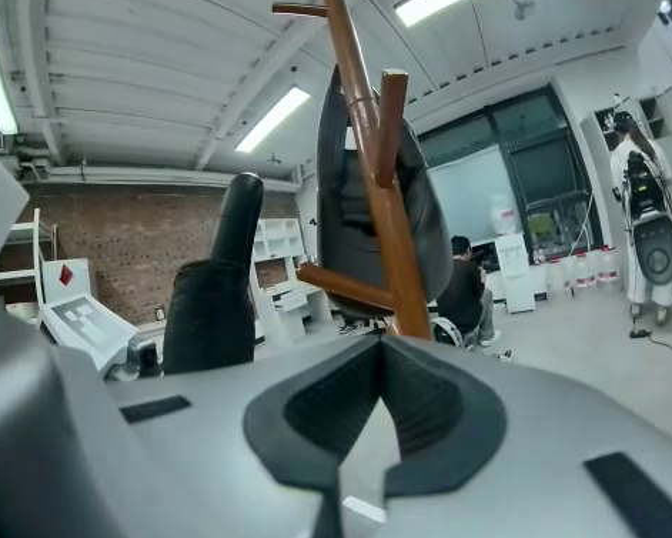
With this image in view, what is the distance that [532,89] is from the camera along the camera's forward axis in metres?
1.183

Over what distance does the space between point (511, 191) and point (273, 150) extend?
303.3cm

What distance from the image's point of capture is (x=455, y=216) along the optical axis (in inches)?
88.16

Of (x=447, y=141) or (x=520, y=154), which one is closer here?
(x=520, y=154)

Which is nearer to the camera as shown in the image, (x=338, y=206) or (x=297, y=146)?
(x=338, y=206)

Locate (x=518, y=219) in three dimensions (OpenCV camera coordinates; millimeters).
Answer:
(1946, -477, 1736)

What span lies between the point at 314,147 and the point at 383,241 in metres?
3.084

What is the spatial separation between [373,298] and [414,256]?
0.158 feet

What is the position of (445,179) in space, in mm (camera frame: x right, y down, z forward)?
(1318, -1079, 2216)

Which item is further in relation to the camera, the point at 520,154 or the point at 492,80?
the point at 520,154

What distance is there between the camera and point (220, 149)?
2342 mm

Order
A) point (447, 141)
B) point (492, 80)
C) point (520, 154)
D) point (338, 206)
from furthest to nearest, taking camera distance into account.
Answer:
1. point (447, 141)
2. point (520, 154)
3. point (492, 80)
4. point (338, 206)

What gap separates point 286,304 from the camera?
8.307ft

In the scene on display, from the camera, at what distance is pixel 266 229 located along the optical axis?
3019mm

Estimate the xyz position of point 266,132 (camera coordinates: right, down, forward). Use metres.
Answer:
(-0.705, -1.231, 1.753)

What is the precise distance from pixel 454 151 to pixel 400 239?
8.915ft

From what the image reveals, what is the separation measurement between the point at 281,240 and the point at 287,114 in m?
1.873

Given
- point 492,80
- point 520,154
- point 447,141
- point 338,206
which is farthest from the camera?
point 447,141

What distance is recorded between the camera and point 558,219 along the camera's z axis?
146.6 centimetres

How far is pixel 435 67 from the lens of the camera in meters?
1.349

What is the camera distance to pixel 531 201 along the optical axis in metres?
1.620

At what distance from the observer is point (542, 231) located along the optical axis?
1615 mm

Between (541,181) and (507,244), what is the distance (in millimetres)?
922
